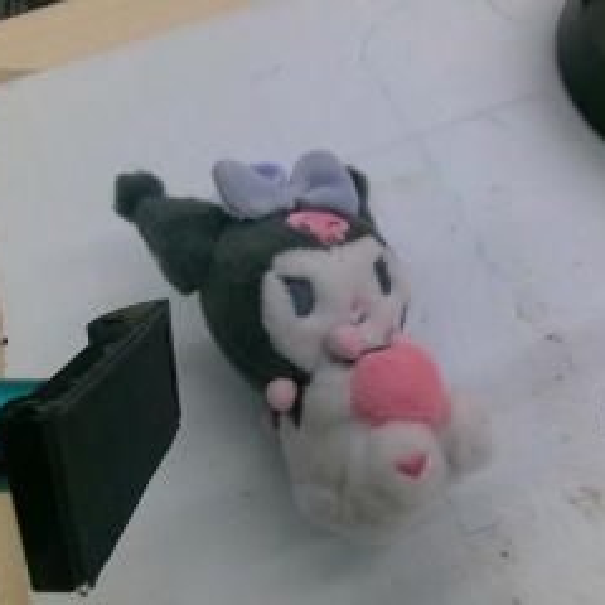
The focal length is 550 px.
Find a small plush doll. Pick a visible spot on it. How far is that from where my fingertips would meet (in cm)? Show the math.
Where the fingertips would meet: pixel (390, 332), depth ≈ 11.2 cm
Small plush doll: pixel (286, 260), depth ≈ 14.9 cm
Ahead = object depth − fingertip depth = 14.9 − 11.2 = 3.7 cm
Right of the fingertips ≈ -2.5 cm
Down from the fingertips ≈ -1.7 cm
Distance = √(ahead² + right² + down²) = √(3.7² + (-2.5)² + (-1.7)²) = 4.8 cm
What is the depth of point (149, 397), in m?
0.088
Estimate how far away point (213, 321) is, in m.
0.155
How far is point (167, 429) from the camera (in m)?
0.094
